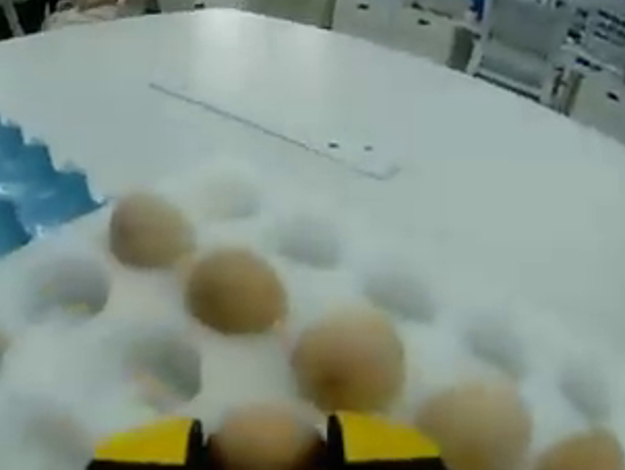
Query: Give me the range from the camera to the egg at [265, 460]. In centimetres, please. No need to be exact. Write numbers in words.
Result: Ten centimetres.
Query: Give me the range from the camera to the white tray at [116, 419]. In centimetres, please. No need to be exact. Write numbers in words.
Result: Twelve centimetres.
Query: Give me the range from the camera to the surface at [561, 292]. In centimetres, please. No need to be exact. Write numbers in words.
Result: Twenty-seven centimetres.
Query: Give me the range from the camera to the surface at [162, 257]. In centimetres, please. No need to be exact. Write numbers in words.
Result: Eighteen centimetres.
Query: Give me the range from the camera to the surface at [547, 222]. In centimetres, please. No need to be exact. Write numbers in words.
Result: Thirty-five centimetres.
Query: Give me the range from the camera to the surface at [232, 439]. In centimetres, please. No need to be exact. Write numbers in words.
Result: Ten centimetres.
